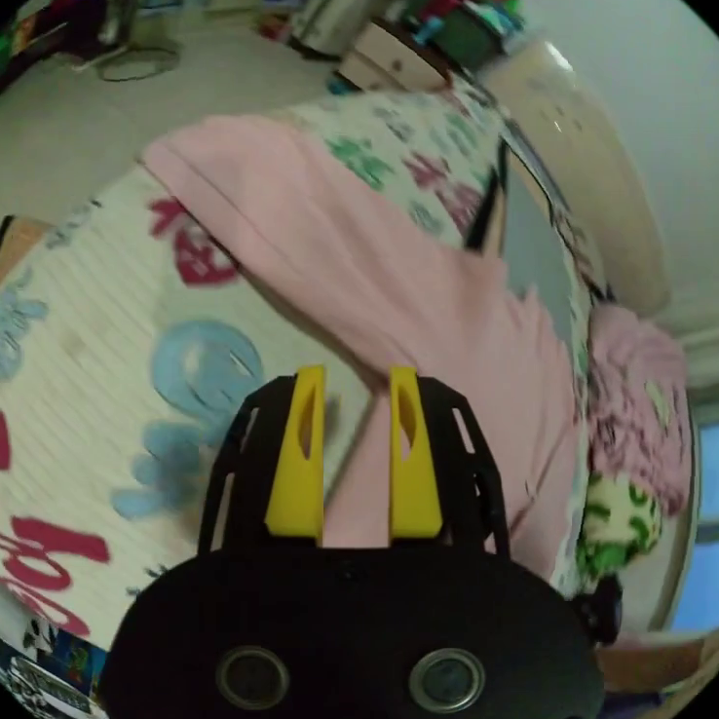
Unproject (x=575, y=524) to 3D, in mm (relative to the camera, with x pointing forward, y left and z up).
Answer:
(753, -850, -645)

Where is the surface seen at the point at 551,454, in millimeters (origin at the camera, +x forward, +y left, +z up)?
(604, -518, -254)

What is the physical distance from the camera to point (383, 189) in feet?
1.423

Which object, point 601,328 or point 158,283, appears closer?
point 158,283

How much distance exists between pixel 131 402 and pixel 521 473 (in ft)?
2.156

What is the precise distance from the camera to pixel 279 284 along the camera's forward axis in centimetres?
28.8

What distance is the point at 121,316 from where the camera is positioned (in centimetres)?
20.2

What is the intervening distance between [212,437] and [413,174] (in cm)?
59.3

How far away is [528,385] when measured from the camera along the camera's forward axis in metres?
0.552

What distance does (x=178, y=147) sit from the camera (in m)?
0.245

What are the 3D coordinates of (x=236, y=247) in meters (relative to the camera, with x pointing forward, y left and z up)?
(0.270, 0.136, 0.123)

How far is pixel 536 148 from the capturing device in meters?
1.362

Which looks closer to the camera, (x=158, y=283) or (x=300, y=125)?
(x=158, y=283)

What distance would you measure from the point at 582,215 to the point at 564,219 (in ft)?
2.070

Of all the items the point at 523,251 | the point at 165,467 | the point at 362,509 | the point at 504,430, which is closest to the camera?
the point at 165,467

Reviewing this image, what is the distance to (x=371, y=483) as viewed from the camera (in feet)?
0.994

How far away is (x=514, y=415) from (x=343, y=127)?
679mm

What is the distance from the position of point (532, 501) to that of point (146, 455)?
28.10 inches

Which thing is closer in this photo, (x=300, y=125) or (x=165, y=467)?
(x=165, y=467)

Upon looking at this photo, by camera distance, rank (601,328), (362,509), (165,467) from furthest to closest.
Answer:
(601,328)
(362,509)
(165,467)

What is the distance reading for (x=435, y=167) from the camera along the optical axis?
1.836 feet

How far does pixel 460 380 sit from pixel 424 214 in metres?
0.312

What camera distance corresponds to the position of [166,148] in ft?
0.780
